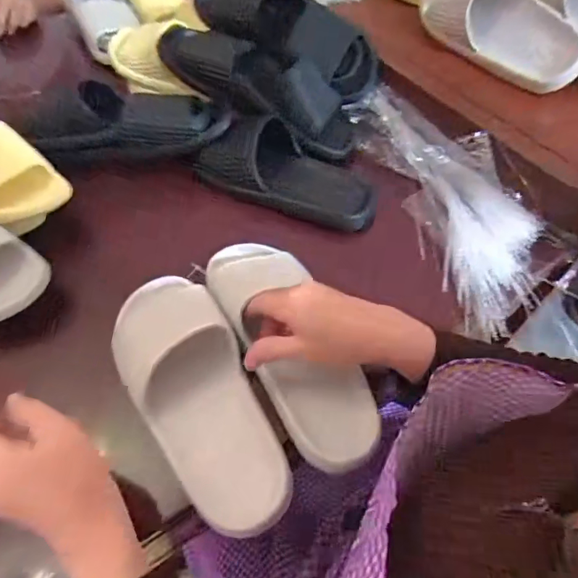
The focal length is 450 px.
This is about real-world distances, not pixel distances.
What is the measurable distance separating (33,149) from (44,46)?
1.737 ft

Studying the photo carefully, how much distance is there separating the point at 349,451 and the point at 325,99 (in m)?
0.485

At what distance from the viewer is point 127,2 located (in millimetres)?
848

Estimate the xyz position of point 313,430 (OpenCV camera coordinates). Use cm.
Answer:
(2.1, 12.4, 39.3)

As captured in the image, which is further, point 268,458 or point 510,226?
point 510,226

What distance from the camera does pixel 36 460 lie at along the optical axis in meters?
0.285

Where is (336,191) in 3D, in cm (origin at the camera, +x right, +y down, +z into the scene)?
(6.5, -13.3, 61.0)

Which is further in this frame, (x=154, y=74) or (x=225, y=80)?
(x=154, y=74)

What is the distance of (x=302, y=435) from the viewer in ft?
1.285

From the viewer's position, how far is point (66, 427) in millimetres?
306

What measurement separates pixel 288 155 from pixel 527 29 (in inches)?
15.68

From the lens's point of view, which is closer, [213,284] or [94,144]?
[213,284]

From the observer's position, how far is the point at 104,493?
0.966ft

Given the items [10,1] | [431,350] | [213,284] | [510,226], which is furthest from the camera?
[10,1]

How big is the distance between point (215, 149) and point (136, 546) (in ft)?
1.512

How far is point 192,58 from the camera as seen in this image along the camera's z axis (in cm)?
62.3

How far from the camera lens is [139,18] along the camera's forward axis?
33.60 inches

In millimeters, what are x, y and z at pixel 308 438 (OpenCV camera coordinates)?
(17, 130, 390)

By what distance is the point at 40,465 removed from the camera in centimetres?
28.4

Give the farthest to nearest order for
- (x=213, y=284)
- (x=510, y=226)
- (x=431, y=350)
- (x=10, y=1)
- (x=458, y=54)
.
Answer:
(x=10, y=1), (x=458, y=54), (x=510, y=226), (x=213, y=284), (x=431, y=350)

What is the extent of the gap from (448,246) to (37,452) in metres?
0.463

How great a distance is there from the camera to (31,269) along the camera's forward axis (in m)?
0.471

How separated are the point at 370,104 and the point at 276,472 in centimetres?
53.1
